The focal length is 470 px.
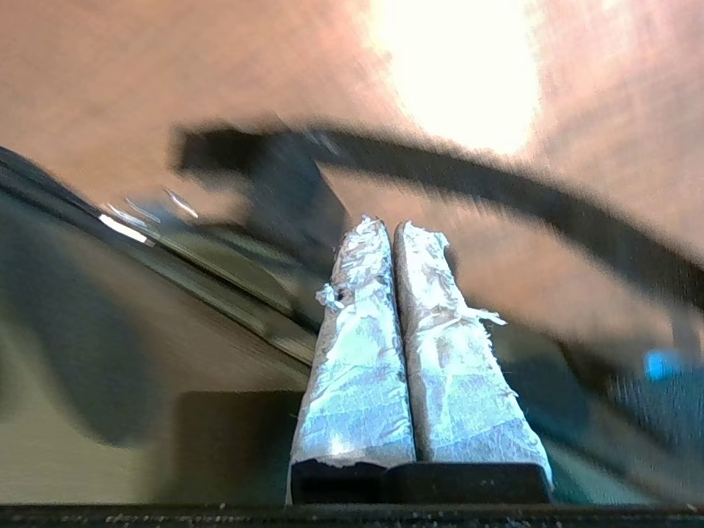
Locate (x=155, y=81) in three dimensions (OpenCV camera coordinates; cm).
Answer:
(-12.2, -11.3, 29.3)

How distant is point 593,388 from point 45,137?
0.373m

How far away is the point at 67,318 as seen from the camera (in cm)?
29.6

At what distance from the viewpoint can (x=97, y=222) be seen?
0.996 ft

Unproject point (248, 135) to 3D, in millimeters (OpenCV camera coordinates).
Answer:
(-63, -77, 287)

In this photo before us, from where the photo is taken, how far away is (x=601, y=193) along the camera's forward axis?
0.869 feet

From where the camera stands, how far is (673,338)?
262mm

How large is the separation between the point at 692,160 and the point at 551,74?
0.289 feet

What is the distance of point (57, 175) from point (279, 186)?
15.3cm

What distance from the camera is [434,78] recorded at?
266 mm

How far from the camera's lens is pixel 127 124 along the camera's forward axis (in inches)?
11.83

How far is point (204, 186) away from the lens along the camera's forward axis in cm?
29.6

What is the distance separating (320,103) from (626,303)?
0.207m

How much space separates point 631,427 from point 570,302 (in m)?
0.076

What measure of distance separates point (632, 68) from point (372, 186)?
151 millimetres

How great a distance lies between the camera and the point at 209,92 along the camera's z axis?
11.37 inches

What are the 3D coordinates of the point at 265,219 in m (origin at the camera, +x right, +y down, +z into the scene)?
(-0.052, -0.026, 0.282)

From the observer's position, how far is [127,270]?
29.6 centimetres
